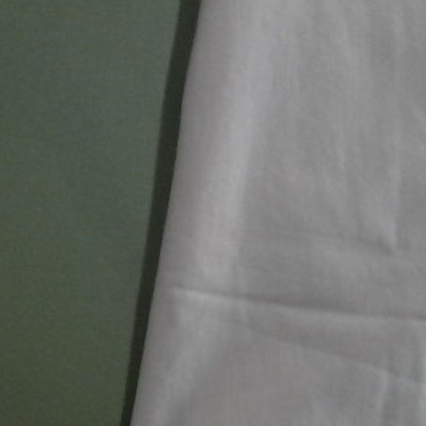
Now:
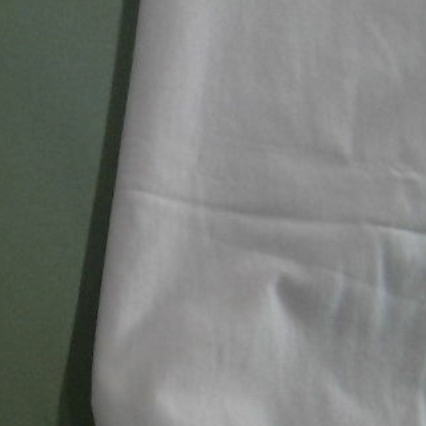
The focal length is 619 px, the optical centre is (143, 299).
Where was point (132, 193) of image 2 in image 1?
[172, 291]
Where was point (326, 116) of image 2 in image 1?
[370, 205]
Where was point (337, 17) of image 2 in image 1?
[381, 104]
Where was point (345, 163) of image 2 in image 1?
[390, 253]
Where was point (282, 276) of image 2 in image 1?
[326, 372]
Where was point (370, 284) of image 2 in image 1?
[416, 379]
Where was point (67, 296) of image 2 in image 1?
[107, 392]
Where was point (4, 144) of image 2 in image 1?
[46, 236]
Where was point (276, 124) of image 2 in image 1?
[319, 214]
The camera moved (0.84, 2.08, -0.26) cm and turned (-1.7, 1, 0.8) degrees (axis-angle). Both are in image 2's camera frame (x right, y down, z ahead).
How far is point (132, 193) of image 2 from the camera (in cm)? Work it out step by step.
Same point in image 1: (172, 291)
Lens distortion: small
Without the rotation = (172, 291) rotated by (1.7, -1, -0.8) degrees = (161, 272)
Parallax in y = 272 - 193 = 79 px
Pixels from centre = 272 - 299 = -27 px
Depth = (focal length · move down - pixels from centre · move ahead) / parallax = (619 · 2.08 - (-27) · (-0.26)) / 79 = (1287.52 - 7.02) / 79 = 1280.5 / 79 = 16.2 cm
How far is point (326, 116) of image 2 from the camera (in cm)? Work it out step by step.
Same point in image 1: (370, 205)
Lens distortion: small
Without the rotation = (370, 205) rotated by (1.7, -1, -0.8) degrees = (357, 184)
Parallax in y = 184 - 116 = 68 px
Pixels from centre = 184 - 299 = -115 px
Depth = (focal length · move down - pixels from centre · move ahead) / parallax = (619 · 2.08 - (-115) · (-0.26)) / 68 = (1287.52 - 29.9) / 68 = 1257.62 / 68 = 18.5 cm
